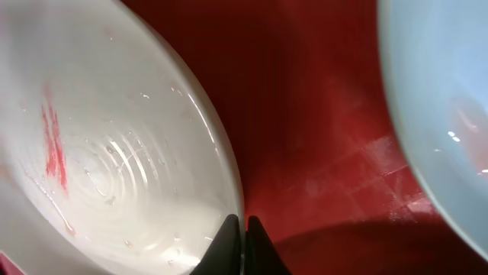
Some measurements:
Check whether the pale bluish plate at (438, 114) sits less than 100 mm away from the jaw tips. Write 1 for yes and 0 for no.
1
